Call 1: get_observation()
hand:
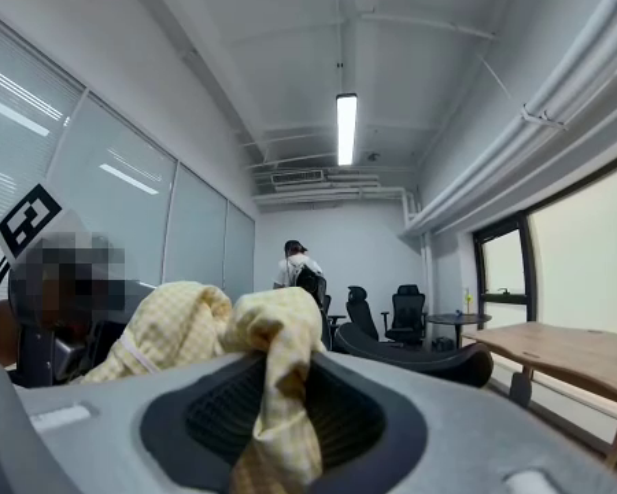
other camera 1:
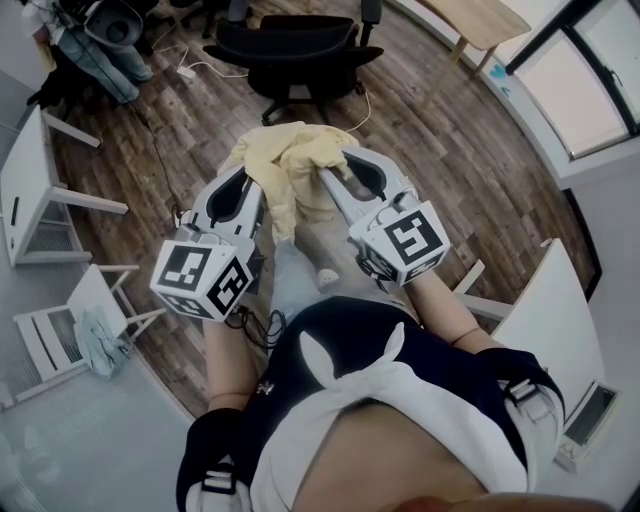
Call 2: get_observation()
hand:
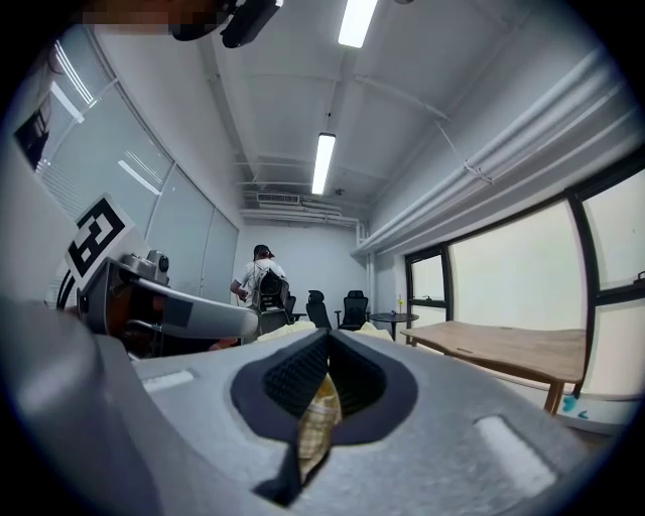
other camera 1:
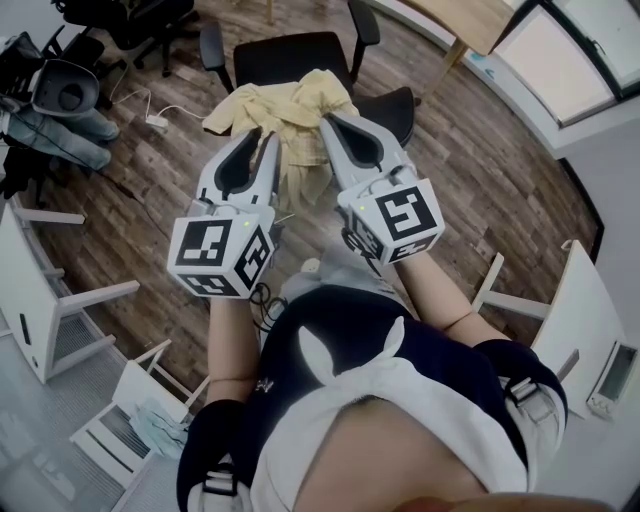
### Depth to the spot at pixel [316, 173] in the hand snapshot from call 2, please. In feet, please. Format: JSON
{"answer_ft": 7.5}

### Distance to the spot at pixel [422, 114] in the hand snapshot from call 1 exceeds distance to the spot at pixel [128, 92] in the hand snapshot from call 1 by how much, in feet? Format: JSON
{"answer_ft": 4.7}

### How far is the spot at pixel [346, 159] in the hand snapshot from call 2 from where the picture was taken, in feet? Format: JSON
{"answer_ft": 8.6}

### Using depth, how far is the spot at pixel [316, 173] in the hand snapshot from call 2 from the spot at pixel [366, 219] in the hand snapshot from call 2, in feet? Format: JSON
{"answer_ft": 7.4}

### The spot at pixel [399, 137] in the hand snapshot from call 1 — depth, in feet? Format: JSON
{"answer_ft": 10.5}

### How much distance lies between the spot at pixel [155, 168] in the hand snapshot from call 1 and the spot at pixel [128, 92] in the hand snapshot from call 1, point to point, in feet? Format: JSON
{"answer_ft": 2.5}

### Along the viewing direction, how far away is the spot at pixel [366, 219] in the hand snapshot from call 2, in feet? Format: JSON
{"answer_ft": 13.5}

